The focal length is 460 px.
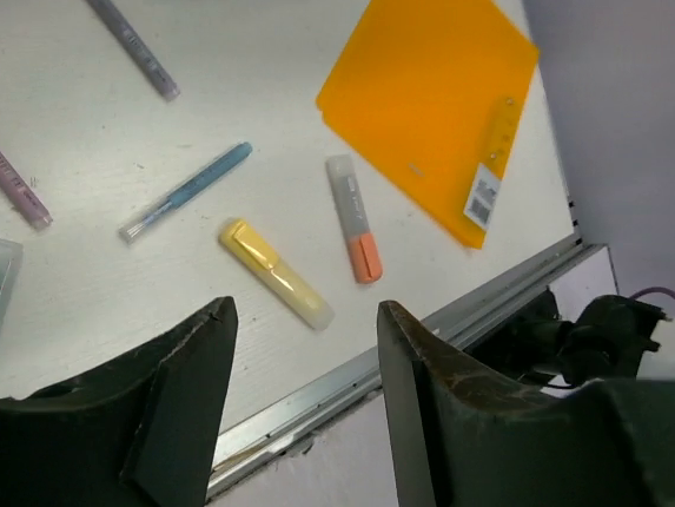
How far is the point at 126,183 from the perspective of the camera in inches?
12.18

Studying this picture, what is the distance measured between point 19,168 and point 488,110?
49.7cm

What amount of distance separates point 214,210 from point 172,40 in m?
0.129

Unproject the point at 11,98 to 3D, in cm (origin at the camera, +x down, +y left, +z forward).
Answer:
(-9.4, 19.8, 27.1)

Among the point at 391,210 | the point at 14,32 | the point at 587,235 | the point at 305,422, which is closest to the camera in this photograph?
the point at 14,32

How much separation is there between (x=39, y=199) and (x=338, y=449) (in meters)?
0.299

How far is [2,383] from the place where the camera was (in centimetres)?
25.8

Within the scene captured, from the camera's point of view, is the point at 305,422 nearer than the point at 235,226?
No

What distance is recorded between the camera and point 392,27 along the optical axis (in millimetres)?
484

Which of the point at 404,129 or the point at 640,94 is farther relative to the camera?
the point at 640,94

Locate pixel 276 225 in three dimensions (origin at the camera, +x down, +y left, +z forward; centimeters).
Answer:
(-2.3, 5.1, 38.0)

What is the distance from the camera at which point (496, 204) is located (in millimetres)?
573

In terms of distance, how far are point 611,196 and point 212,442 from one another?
758 mm

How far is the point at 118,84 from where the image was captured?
31.1 centimetres

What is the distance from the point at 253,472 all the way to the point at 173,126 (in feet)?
0.882

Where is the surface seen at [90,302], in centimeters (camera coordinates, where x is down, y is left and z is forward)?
(3.1, 15.9, 29.0)

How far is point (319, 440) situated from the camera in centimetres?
38.7

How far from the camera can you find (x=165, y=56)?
0.333 metres

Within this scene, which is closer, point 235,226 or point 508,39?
point 235,226

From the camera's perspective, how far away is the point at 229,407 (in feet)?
1.125

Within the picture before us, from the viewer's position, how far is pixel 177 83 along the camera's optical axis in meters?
0.338

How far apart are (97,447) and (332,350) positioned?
0.355 m

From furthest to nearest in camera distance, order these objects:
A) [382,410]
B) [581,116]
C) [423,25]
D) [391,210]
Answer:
[581,116] > [423,25] > [391,210] > [382,410]
